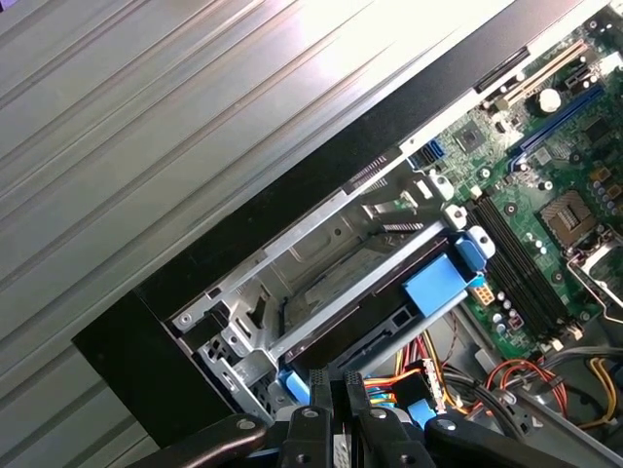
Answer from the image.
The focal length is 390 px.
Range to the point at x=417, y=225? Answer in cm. 24.0 centimetres.
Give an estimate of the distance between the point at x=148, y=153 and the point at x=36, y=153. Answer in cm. 9.4 centimetres.
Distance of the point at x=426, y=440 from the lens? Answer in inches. 3.9 inches.
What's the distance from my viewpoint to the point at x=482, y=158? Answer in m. 0.332 metres.
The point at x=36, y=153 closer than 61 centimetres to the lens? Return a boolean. True
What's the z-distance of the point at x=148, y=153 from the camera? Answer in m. 0.331 metres.
